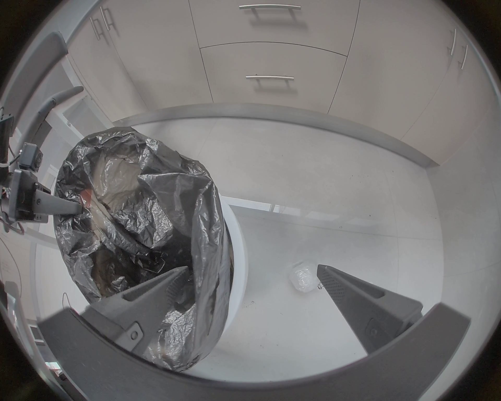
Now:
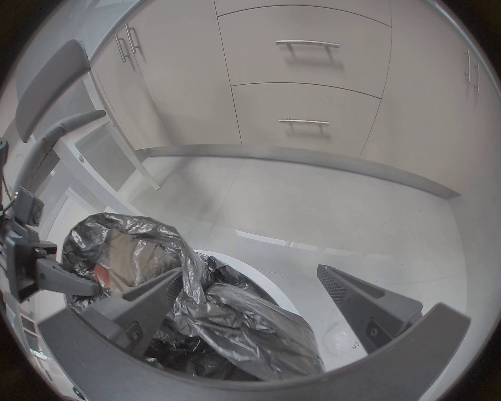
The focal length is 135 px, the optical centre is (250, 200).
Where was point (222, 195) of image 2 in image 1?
[196, 152]
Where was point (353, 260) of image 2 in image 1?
[318, 206]
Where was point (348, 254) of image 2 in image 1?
[313, 200]
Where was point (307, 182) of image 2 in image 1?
[277, 136]
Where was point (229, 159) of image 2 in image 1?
[204, 119]
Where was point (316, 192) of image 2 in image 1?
[285, 145]
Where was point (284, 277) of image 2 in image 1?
[251, 219]
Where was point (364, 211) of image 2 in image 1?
[332, 164]
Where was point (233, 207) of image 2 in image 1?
[205, 161]
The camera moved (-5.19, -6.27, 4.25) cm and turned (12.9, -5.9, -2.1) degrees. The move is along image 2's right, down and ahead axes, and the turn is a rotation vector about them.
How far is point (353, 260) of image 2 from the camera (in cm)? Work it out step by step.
Same point in image 1: (318, 206)
Lens distortion: too large to triangulate
Depth ≈ 31.3 cm
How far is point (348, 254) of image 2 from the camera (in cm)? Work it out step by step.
Same point in image 1: (313, 200)
Lens distortion: too large to triangulate
Depth ≈ 32.6 cm
